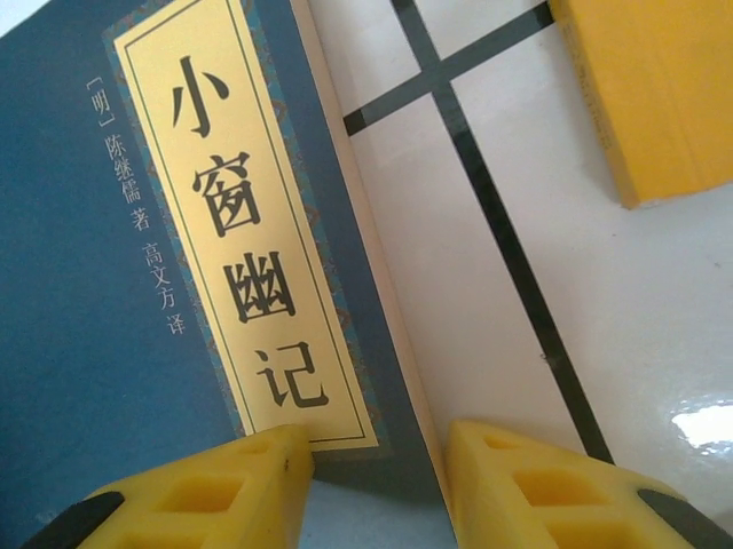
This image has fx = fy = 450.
Does the yellow book near (653, 62) appear on the left or right relative to the tool tip?

right

I'm trying to aim at the blue cover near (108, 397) — tell me the sideways and up/down shift. Roughly is fine.

left by 0.06 meters / up by 0.00 meters

The yellow book near (653, 62) - up or down from the tool axis in the wrist image?

up

At what distance from the camera does the blue book near (199, 302) appear? Roughly is fine.

around 0.09 meters

Is the blue book near (199, 302) left or right of the robot hand?

left

